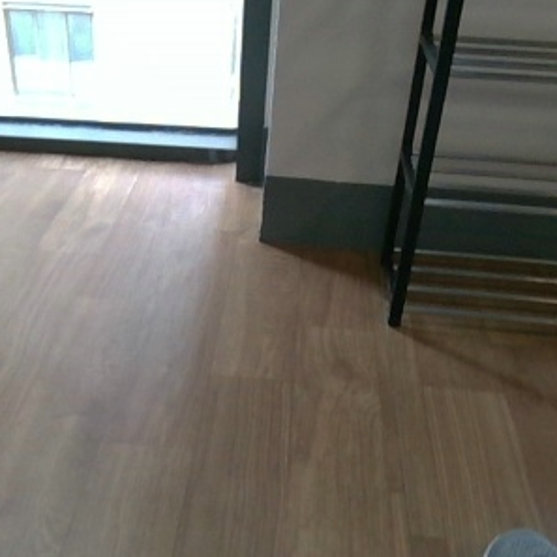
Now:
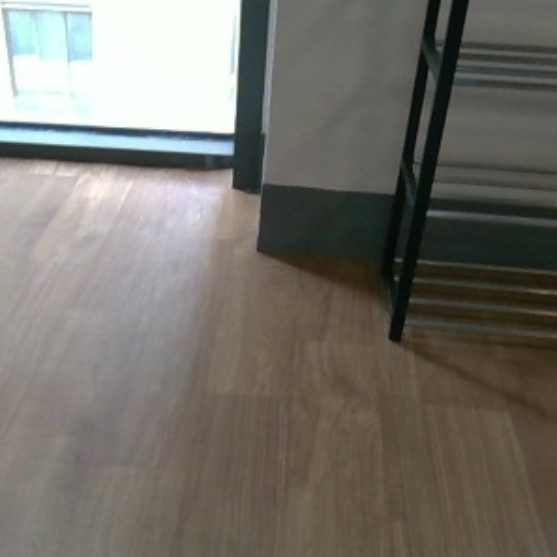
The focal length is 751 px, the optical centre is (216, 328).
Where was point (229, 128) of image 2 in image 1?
[232, 123]
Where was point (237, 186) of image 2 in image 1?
[240, 179]
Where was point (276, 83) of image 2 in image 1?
[277, 83]
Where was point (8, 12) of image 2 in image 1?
[9, 12]
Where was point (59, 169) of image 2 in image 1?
[65, 163]
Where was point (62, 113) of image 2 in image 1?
[62, 113]
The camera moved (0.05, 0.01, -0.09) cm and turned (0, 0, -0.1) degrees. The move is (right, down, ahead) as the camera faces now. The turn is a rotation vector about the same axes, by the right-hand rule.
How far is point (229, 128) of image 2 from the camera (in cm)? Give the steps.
Same point in image 1: (232, 123)
Lens distortion: small
Corrected for the turn = (232, 123) rotated by (0, 0, 0.1) degrees = (232, 123)
Shift in y = 123 - 128 = -5 px, too small to triangulate
Depth by eye ≈ 164.4 cm
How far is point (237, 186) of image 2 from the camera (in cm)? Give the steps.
Same point in image 1: (240, 179)
Lens distortion: small
Corrected for the turn = (240, 179) rotated by (0, 0, 0.1) degrees = (240, 179)
Shift in y = 179 - 186 = -7 px, too small to triangulate
Depth by eye ≈ 139.4 cm
